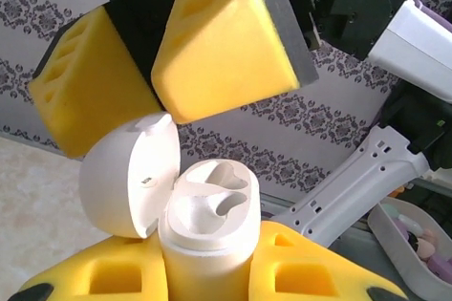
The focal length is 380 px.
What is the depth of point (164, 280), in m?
0.066
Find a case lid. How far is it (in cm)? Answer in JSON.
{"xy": [130, 169], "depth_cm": 7.3}
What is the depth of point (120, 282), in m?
0.071
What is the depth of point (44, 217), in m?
0.546
